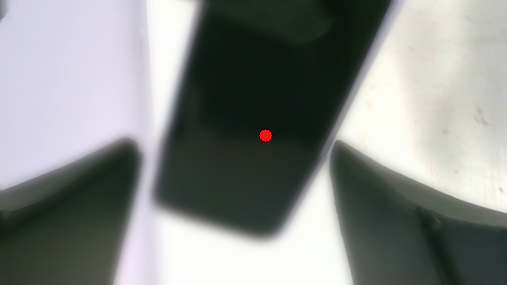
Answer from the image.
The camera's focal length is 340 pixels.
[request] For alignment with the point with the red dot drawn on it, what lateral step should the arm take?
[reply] right 1.5 centimeters
